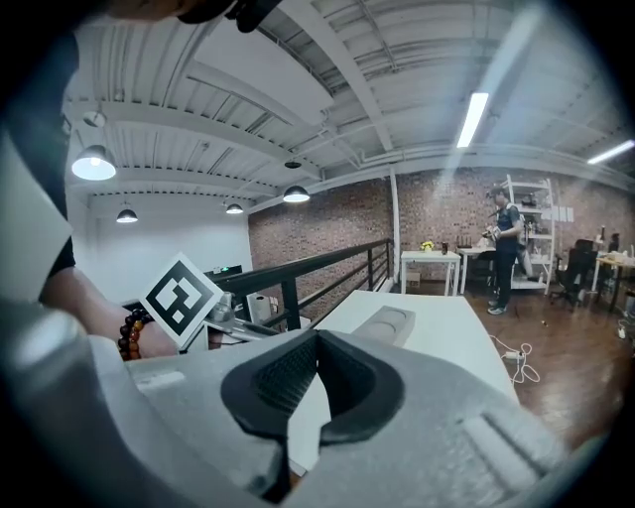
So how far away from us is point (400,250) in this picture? 300.2 cm
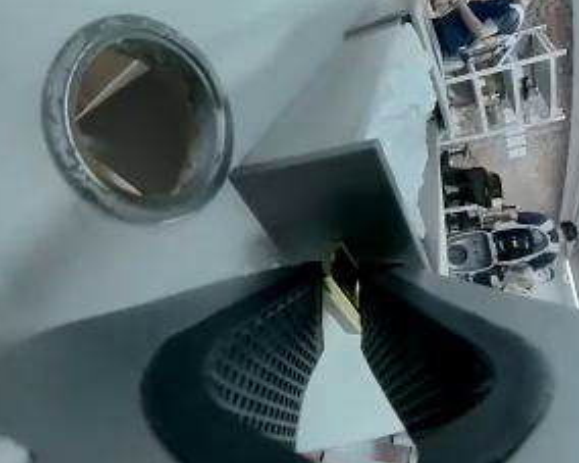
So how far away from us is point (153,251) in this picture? 9.5 cm
